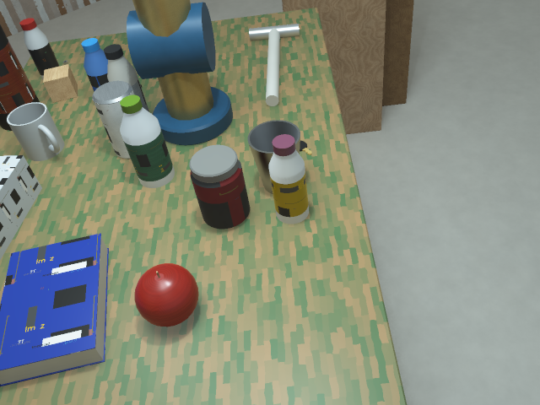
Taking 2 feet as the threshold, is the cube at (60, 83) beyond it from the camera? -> Yep.
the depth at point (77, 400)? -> Maybe 2.0 feet.
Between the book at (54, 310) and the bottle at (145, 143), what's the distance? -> Around 0.9 feet, point to point.
